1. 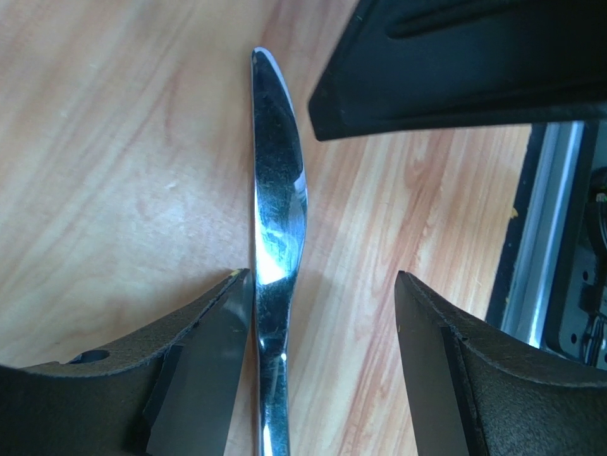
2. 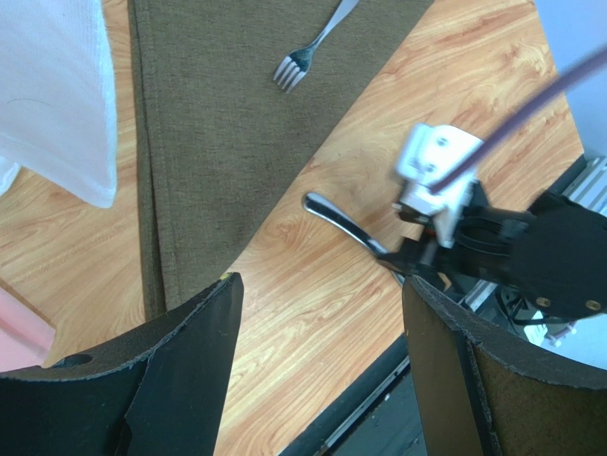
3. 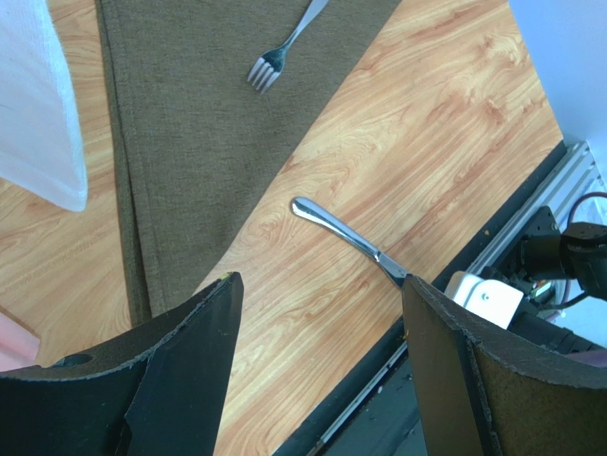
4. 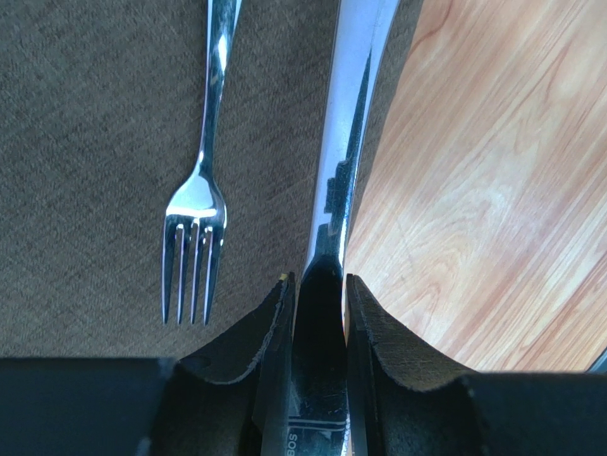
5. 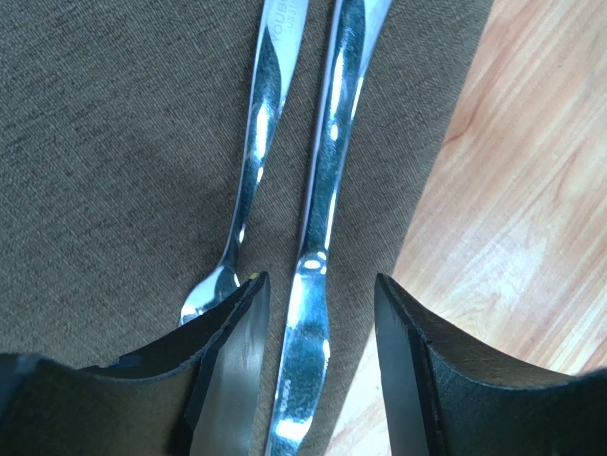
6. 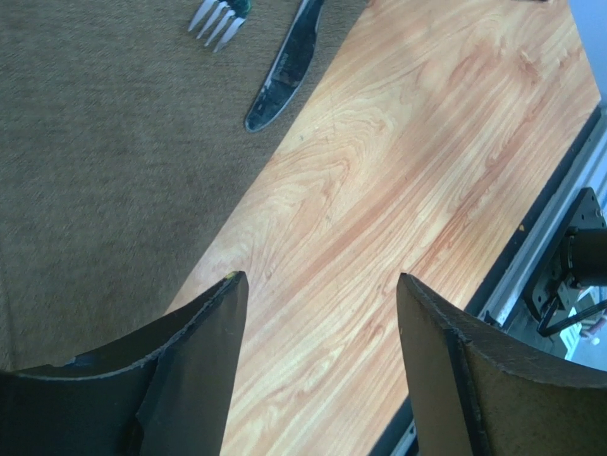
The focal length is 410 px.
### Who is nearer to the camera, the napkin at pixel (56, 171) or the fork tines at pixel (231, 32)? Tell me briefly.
The napkin, it seems.

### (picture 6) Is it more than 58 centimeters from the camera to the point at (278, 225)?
No

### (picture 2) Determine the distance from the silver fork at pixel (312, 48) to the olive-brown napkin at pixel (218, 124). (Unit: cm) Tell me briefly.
Roughly 12.8 centimeters in a straight line.

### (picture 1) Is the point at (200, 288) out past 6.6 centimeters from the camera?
Yes

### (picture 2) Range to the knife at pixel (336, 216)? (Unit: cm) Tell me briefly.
Looks like 40.1 centimeters.

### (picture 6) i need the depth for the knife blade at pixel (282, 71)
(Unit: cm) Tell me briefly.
About 25.7 centimeters.

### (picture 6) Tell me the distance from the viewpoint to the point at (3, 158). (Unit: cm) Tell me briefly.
Depth: 18.0 centimeters.

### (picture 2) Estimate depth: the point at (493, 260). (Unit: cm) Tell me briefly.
About 27.4 centimeters from the camera.

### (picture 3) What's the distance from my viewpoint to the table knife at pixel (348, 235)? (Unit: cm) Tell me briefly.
42.0 centimeters from the camera.

